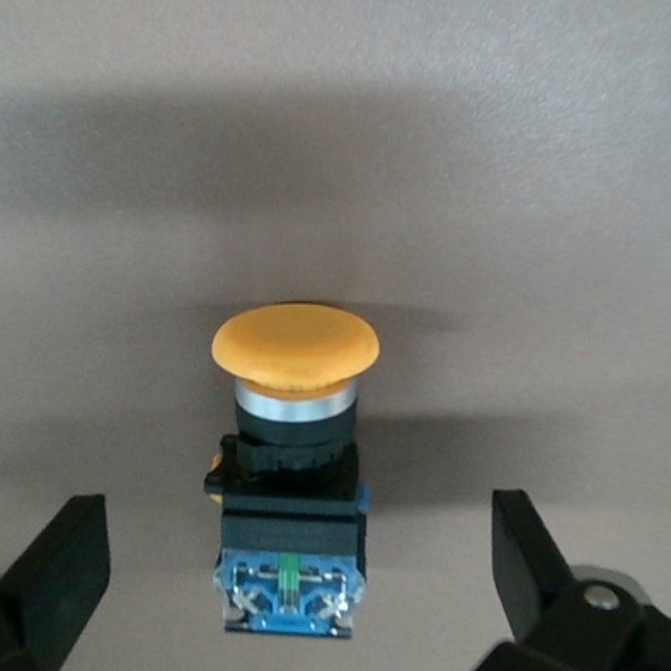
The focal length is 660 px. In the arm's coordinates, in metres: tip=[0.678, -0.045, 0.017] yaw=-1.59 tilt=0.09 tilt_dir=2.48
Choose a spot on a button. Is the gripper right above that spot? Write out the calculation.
Button: pixel (292, 441)
Where the gripper would land: (299, 504)
Error right in the image: about 0.000 m
Error up in the image: about 0.021 m
Image right, in the arm's axes = (cos(yaw), sin(yaw)) = (cos(-1.59), sin(-1.59)) = (-0.019, -1.000)
Image up, in the arm's axes = (-sin(yaw), cos(yaw)) = (1.000, -0.019)
Move = error right * image right + error up * image up = 0.000 * (-0.019, -1.000) + 0.021 * (1.000, -0.019) = (0.021, 0.000) m
New position = tip + move = (0.678, -0.045) + (0.021, 0.000) = (0.699, -0.045) m
Length of the move = sqrt(0.021^2 + 0.000^2) = 0.021 m
Lined up (within 0.02 m)? 0.021 >= 0.02, so no
